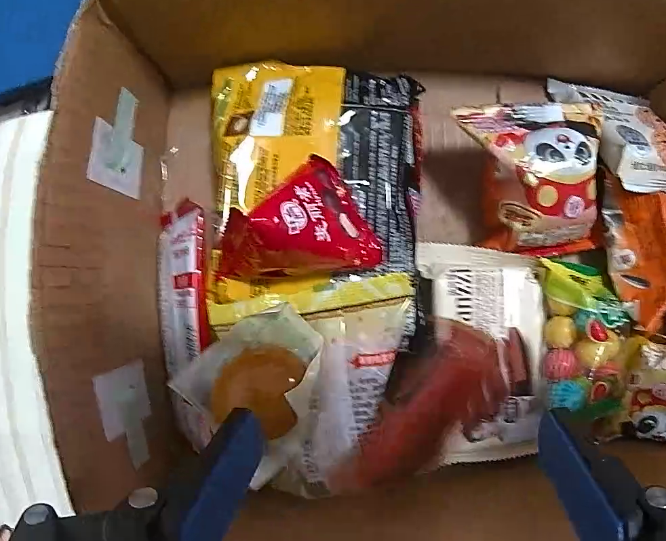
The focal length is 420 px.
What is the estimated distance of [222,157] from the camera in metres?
0.191

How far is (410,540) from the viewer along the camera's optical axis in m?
0.146

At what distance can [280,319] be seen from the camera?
173 mm

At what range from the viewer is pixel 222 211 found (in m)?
0.185

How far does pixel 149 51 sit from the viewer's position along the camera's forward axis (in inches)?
7.46

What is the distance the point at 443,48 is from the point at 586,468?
0.697 ft

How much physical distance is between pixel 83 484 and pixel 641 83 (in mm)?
378

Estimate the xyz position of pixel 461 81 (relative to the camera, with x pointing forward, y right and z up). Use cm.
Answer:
(23.0, 7.5, 11.8)

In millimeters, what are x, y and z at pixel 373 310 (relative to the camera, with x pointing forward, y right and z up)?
(173, 17, -17)

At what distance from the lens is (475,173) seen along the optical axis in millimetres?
227

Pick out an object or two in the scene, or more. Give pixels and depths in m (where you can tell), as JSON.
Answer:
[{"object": "cardboard box", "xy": [78, 217], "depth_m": 0.154}, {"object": "dark red packet", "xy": [435, 406], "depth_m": 0.180}, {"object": "white chocolate-stick pack", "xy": [482, 313], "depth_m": 0.194}, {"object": "clear bun wrapper", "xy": [258, 378]}]

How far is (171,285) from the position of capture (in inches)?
8.02

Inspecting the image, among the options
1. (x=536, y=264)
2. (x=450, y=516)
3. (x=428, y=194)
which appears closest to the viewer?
(x=450, y=516)

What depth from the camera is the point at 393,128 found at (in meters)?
0.194

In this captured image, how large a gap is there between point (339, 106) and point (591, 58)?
15.4 centimetres

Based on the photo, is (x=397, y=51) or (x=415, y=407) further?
(x=397, y=51)

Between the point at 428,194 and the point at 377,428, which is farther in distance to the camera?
the point at 428,194

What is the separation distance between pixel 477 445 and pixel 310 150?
0.167 m
